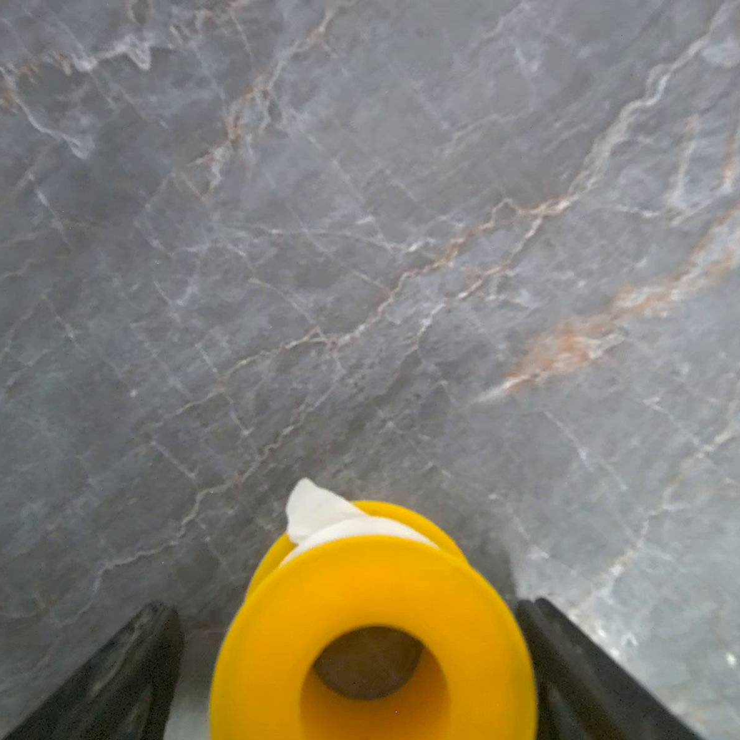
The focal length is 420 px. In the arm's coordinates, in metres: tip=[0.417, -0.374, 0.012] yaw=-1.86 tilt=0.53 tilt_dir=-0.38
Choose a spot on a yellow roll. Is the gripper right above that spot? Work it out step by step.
Yellow roll: pixel (372, 580)
Going straight down, the gripper lands at: (345, 609)
Error right in the image ≈ 0.004 m
Error up in the image ≈ 0.016 m
Image right, in the arm's axes = (cos(yaw), sin(yaw)) = (cos(-1.86), sin(-1.86)) = (-0.285, -0.958)
Image up, in the arm's axes = (-sin(yaw), cos(yaw)) = (0.958, -0.285)
Move = error right · image right + error up · image up = 0.004 · (-0.285, -0.958) + 0.016 · (0.958, -0.285) = (0.014, -0.008) m
Goal = tip + move = (0.417, -0.374) + (0.014, -0.008) = (0.431, -0.382) m
Distance to move = √(0.014² + (-0.008)²) = 0.016 m
Lined up (within 0.02 m)? 0.016 < 0.02, so yes
